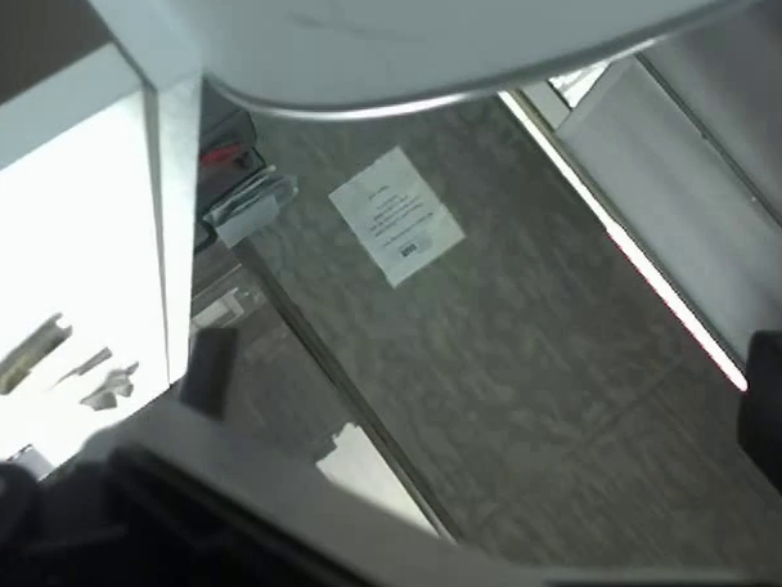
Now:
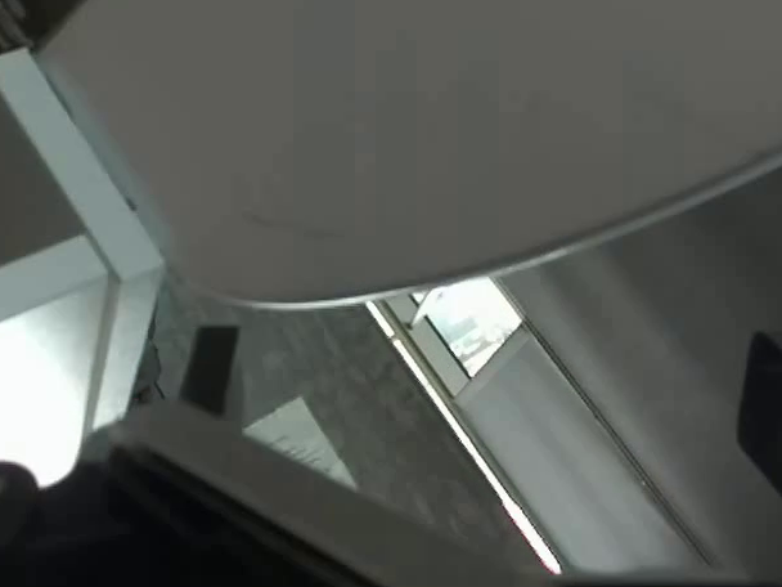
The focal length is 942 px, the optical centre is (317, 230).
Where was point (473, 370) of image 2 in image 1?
[575, 99]
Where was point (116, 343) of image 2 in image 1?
[167, 151]
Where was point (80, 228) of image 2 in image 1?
[107, 36]
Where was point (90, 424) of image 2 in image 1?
[166, 225]
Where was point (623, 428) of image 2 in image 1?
[733, 145]
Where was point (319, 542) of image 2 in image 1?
on the gripper
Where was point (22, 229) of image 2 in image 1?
[56, 38]
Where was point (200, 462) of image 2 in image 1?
on the gripper
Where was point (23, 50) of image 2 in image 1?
out of view
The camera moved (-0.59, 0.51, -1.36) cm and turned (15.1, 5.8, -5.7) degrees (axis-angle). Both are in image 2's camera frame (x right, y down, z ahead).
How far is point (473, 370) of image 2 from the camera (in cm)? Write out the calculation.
Match in image 1: (575, 99)
Lens distortion: small
With the camera's turn undone = (575, 99) rotated by (-15.1, -5.8, 5.7) degrees = (474, 370)
Disparity in x = 474 − 473 = 1 px, too small to triangulate
Depth by eye ≈ 330.5 cm
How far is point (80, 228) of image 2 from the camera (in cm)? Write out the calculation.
Match in image 1: (107, 36)
Lens distortion: small
With the camera's turn undone = (107, 36) rotated by (-15.1, -5.8, 5.7) degrees = (18, 260)
Disparity in x = 18 − 80 = -62 px
Pixels from centre = 18 − 317 = -299 px
Depth = (focal length × move right − pixels from centre × move ahead) / disparity = (942 × (-0.59) − (-299) × (-1.36)) / (-62) = (-555.78 − 406.64) / (-62) = -962.42 / (-62) = 15.5 cm
